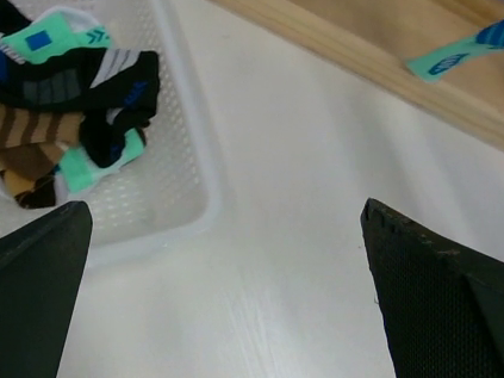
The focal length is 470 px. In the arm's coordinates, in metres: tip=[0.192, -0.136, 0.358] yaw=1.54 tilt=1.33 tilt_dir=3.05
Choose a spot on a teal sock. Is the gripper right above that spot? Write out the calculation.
Teal sock: at (81, 174)
Spot straight below the gripper: (129, 323)
Gap right in the image ≈ -0.062 m
Gap up in the image ≈ 0.128 m
Image right, in the arm's axes = (cos(yaw), sin(yaw)) = (cos(1.54), sin(1.54)) = (0.031, 1.000)
Image up, in the arm's axes = (-sin(yaw), cos(yaw)) = (-1.000, 0.031)
Move = gap right × image right + gap up × image up = -0.062 × (0.031, 1.000) + 0.128 × (-1.000, 0.031) = (-0.130, -0.058) m
Target = tip + move = (0.192, -0.136) + (-0.130, -0.058) = (0.062, -0.194) m
Length of the move = √((-0.130)² + (-0.058)²) = 0.142 m
Lined up (within 0.02 m)? 0.142 ≥ 0.02, so no
